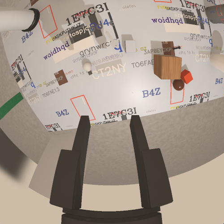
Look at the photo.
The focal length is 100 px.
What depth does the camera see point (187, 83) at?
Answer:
23.8 centimeters
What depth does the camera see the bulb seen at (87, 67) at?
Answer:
24.2 centimeters
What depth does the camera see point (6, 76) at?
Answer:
88.8 centimeters
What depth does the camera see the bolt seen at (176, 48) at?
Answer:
20.1 centimeters
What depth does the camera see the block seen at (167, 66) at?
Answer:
19.5 centimeters
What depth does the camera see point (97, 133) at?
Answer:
145.0 centimeters
